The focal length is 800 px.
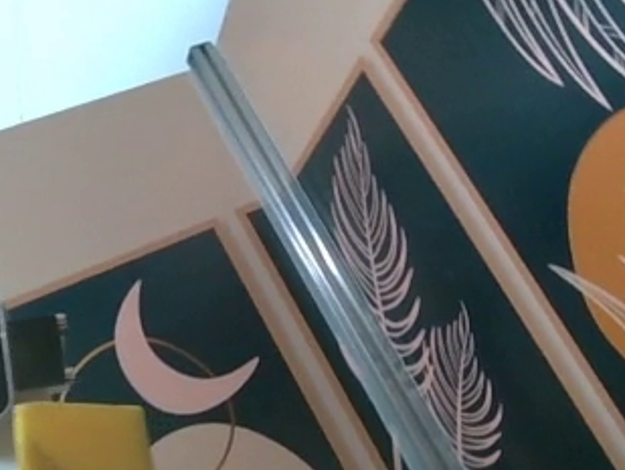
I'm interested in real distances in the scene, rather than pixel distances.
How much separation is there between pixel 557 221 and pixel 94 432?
53.1 cm

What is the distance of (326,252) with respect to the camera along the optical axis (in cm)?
93.0

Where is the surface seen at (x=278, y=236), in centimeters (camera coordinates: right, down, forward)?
(-4.3, 0.2, 95.0)

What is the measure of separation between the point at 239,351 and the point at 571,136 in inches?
17.23

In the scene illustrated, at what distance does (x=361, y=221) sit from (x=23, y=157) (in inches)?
15.27

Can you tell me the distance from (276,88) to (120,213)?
228 mm

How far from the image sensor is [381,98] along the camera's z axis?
761 mm

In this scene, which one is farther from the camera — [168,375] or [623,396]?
[168,375]

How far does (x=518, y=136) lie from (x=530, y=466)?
1.071 ft

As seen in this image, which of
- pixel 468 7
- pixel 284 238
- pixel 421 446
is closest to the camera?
pixel 468 7

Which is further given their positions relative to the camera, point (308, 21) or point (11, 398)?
point (308, 21)

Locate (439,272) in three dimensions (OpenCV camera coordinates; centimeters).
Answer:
(11.9, 3.6, 78.4)

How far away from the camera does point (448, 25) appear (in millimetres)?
656

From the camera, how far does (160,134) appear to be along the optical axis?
37.45 inches

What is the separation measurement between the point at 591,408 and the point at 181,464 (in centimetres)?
40.0

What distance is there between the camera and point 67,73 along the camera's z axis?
2.635m

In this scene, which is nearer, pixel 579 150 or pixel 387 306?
pixel 579 150

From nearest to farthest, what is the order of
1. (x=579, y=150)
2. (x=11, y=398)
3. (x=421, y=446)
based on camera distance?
(x=11, y=398) < (x=579, y=150) < (x=421, y=446)

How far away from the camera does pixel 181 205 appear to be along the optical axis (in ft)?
3.041

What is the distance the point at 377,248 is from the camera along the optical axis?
33.92 inches

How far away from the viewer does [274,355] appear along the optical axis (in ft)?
2.936

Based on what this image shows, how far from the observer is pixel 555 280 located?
659 mm

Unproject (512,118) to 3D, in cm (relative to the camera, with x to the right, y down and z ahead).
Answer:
(15.0, -8.8, 63.4)
